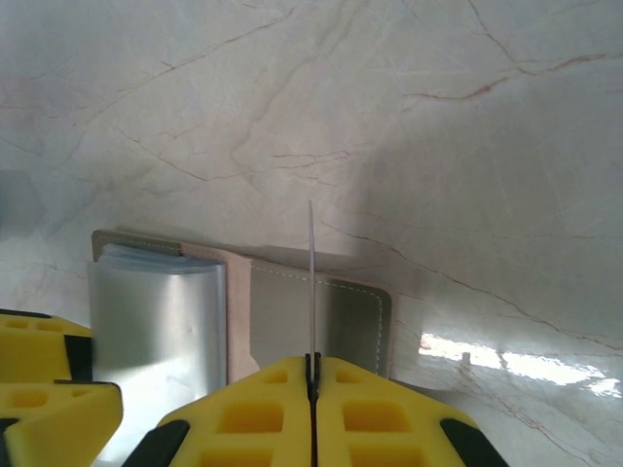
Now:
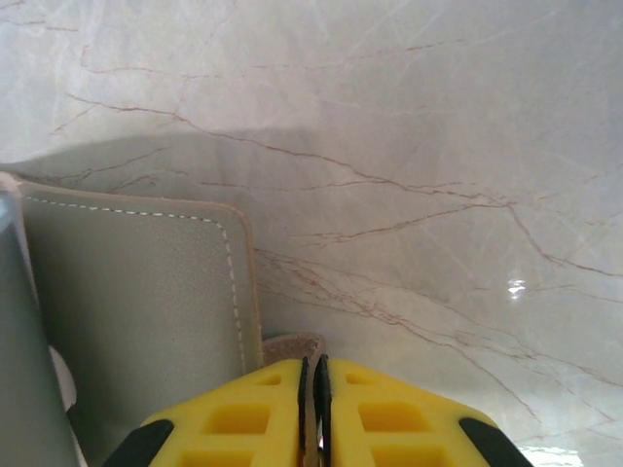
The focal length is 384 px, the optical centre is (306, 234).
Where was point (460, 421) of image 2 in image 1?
on the gripper
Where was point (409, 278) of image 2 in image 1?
[551, 396]
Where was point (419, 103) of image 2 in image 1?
[577, 273]
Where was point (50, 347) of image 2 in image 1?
hidden
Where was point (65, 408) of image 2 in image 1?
hidden
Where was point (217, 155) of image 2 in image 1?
[415, 278]
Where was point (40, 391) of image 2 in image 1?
hidden
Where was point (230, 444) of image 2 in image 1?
on the gripper
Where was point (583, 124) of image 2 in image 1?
out of view
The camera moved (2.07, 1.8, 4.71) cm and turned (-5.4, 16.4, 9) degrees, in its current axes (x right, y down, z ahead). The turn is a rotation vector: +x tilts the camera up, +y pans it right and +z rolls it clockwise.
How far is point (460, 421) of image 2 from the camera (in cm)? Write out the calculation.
In image 1: it moves with the camera, so can't triangulate
Estimated depth ≈ 6.2 cm
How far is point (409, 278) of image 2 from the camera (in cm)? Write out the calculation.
In image 1: (551, 396)
Lens distortion: small
Corrected for the turn = (551, 396) rotated by (5.4, -16.4, -9) degrees = (428, 312)
Disparity in y = 312 - 278 = 34 px
Pixels from centre = 312 - 234 = 78 px
Depth = (focal length × move down - pixels from centre × move ahead) / disparity = (384 × 1.8 - 78 × 4.71) / 34 = (691.2 - 367.38) / 34 = 323.82 / 34 = 9.5 cm
